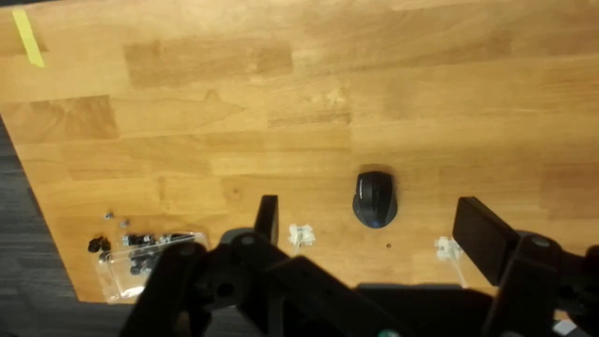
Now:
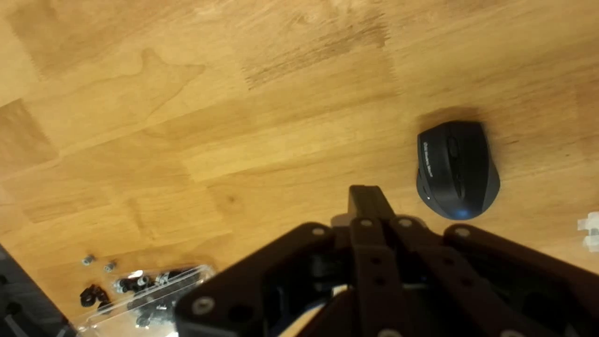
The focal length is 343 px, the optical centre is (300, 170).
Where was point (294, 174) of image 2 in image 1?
[281, 183]
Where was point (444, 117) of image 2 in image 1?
[373, 168]
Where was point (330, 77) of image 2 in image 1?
[317, 132]
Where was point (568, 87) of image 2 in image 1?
[435, 166]
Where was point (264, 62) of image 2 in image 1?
[281, 115]
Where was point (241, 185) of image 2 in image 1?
[245, 183]
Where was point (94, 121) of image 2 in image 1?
[156, 121]
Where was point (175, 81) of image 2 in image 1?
[223, 111]
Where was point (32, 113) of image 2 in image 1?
[111, 106]
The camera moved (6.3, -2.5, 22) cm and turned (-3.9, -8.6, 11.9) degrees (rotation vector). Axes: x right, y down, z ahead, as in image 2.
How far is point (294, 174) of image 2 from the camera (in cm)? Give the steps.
Same point in image 1: (281, 183)
Lens distortion: small
Corrected for the turn = (281, 183) rotated by (3.9, 8.6, -11.9) degrees = (333, 158)
Shift in x = 333 − 294 = 39 px
Pixels from centre = 333 − 300 = 33 px
Depth = (focal length × move right − pixels from centre × move ahead) / shift = (343 × 6.3 − 33 × 22) / 39 = (2160.9 − 726) / 39 = 1434.9 / 39 = 36.8 cm
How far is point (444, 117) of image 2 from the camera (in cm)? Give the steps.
Same point in image 1: (373, 168)
Lens distortion: small
Corrected for the turn = (373, 168) rotated by (3.9, 8.6, -11.9) degrees = (425, 123)
Shift in x = 425 − 444 = -19 px
Pixels from centre = 425 − 300 = 125 px
Depth = (focal length × move right − pixels from centre × move ahead) / shift = (343 × 6.3 − 125 × 22) / (-19) = (2160.9 − 2750) / (-19) = -589.1 / (-19) = 31.0 cm
